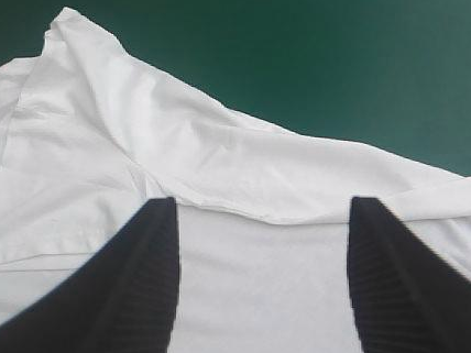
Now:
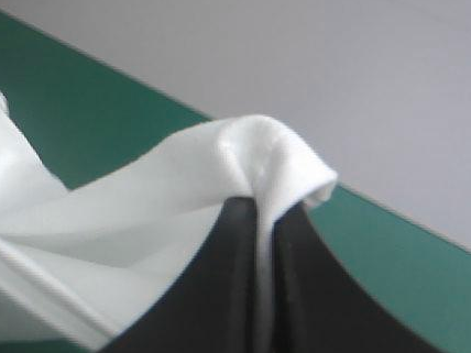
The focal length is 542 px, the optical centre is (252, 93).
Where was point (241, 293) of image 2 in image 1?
on the gripper
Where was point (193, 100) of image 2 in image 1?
hidden
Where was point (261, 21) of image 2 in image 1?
out of view
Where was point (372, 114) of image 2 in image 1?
out of view
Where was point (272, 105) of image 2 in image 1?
out of view
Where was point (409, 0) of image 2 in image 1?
out of view
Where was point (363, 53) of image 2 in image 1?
out of view
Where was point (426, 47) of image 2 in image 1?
out of view
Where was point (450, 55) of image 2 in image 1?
out of view
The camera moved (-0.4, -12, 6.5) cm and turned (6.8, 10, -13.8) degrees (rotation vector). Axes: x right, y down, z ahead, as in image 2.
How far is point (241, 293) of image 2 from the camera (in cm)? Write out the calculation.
Match in image 1: it moves with the camera, so can't triangulate
Estimated depth ≈ 8.3 cm
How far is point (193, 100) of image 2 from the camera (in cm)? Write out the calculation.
Match in image 1: hidden, so can't triangulate
Estimated depth ≈ 181.6 cm
